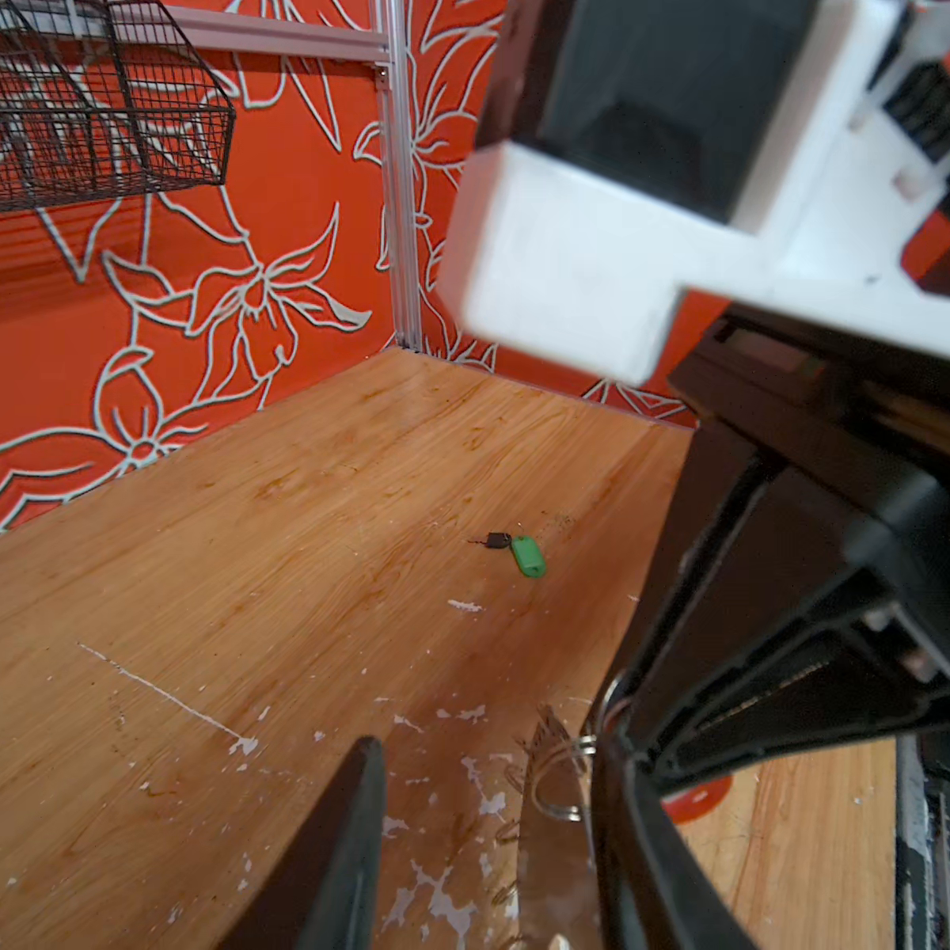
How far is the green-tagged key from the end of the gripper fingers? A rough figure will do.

roughly 40 cm

